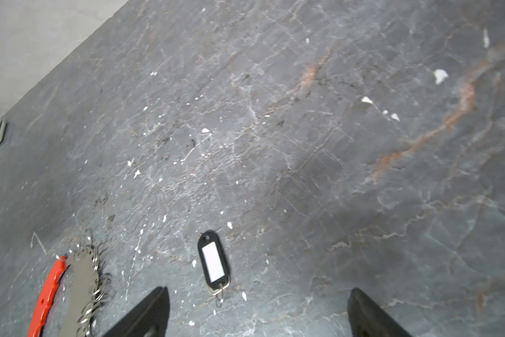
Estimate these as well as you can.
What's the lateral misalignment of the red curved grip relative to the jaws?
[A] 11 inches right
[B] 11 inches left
B
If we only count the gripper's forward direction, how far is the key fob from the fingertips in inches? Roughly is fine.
3 inches
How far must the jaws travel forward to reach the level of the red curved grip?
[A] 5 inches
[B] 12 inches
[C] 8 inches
A
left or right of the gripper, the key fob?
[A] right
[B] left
B
